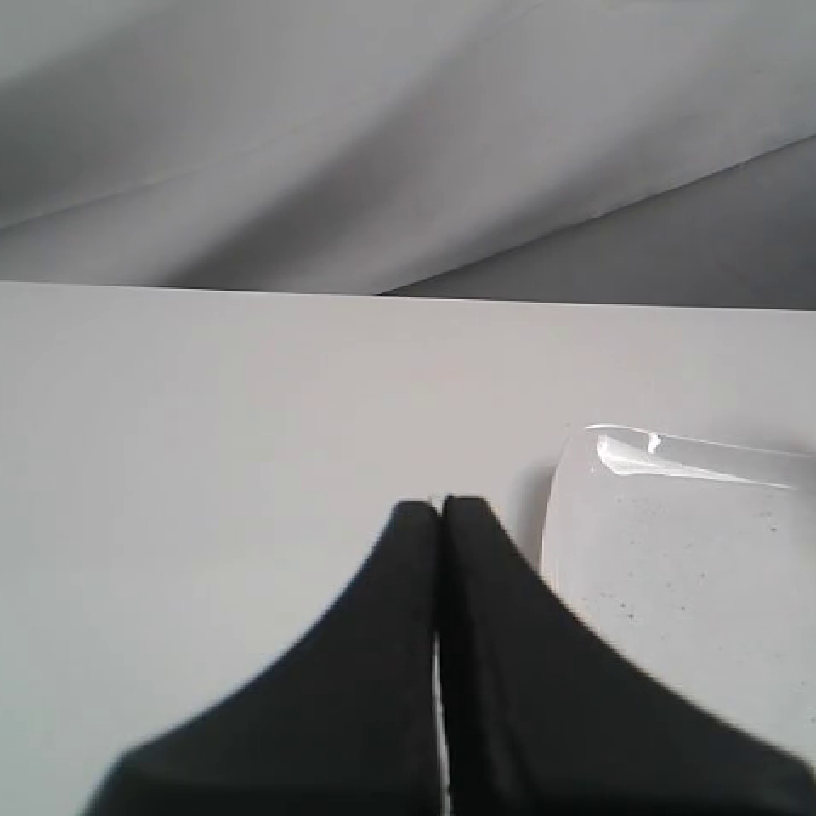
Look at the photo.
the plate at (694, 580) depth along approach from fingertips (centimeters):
21.4
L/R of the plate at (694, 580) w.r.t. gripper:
right
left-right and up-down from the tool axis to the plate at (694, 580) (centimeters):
right 11.4, down 14.5
